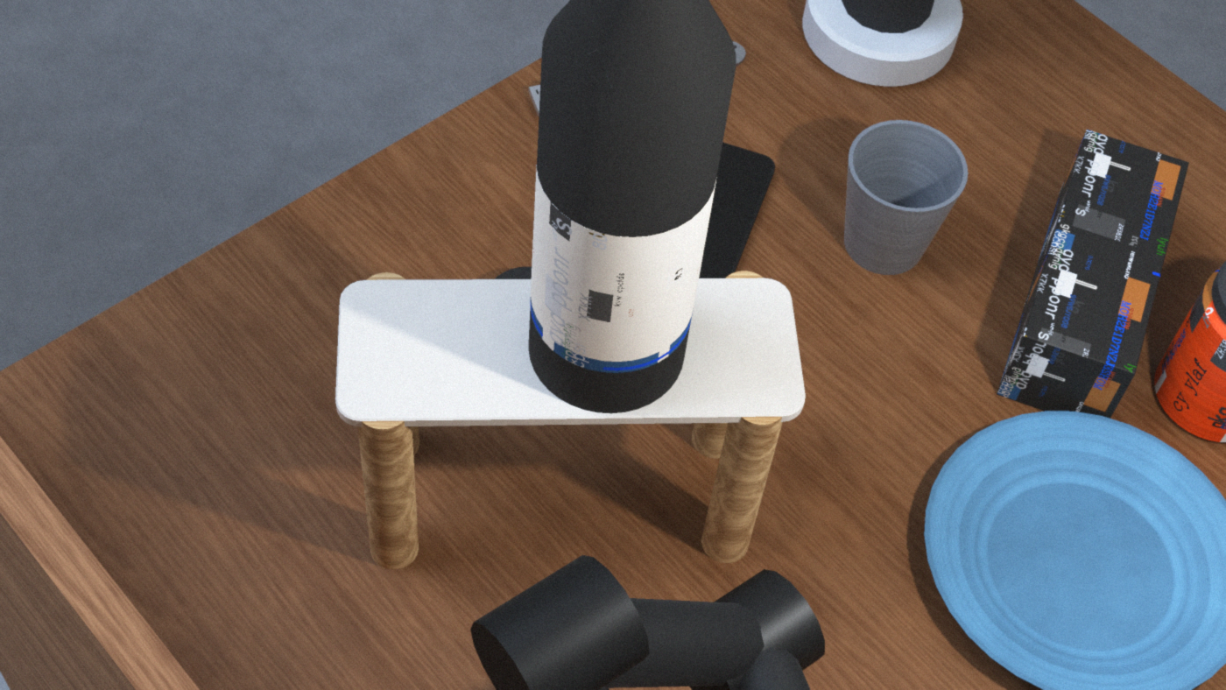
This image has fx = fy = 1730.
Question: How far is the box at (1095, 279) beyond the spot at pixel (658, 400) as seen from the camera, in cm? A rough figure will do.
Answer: 19 cm

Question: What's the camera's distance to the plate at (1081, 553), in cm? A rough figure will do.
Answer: 110 cm

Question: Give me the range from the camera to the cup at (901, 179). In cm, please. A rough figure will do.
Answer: 122 cm

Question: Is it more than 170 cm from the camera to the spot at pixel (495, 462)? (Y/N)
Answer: N

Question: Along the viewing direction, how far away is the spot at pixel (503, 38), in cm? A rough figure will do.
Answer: 249 cm

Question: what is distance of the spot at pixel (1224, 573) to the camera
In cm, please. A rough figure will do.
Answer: 108 cm

